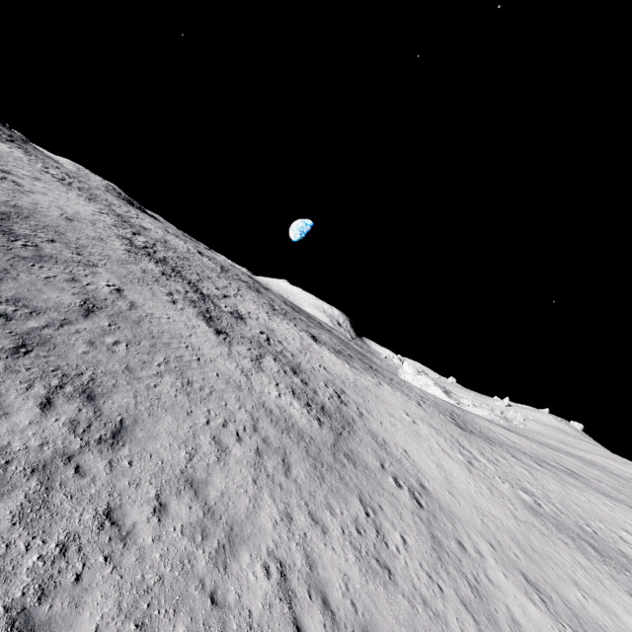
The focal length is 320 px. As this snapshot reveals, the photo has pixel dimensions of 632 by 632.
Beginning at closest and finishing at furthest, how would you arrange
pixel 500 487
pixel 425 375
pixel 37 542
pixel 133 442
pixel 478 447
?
pixel 37 542, pixel 133 442, pixel 500 487, pixel 478 447, pixel 425 375

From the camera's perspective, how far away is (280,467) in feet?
37.7

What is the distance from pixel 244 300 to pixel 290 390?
70.1ft

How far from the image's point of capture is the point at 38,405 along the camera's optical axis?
816 centimetres

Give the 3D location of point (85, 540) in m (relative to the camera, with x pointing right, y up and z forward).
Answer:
(-4.50, -4.38, 6.16)

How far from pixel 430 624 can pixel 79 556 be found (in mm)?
9168

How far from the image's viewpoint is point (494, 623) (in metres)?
10.1

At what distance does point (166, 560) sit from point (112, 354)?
7866 millimetres

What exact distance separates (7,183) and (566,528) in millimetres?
45470

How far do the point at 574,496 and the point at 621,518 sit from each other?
3.44 meters

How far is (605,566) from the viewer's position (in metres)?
17.3

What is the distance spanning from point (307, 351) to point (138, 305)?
16.6 metres

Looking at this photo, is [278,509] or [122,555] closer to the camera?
[122,555]

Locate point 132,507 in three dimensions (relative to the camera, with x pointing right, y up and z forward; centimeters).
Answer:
(-420, -438, 725)

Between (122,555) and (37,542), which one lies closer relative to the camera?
(37,542)

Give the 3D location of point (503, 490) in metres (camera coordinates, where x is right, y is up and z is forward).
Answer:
(12.38, -11.53, 20.91)

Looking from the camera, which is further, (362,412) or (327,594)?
(362,412)

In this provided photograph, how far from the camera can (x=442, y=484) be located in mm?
17469

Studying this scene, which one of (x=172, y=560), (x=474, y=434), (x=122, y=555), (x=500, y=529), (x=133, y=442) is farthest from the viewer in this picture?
(x=474, y=434)

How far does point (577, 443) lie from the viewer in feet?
215

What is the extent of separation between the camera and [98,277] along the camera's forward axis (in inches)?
688

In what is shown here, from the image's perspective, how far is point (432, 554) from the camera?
456 inches

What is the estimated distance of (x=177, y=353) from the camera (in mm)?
14883
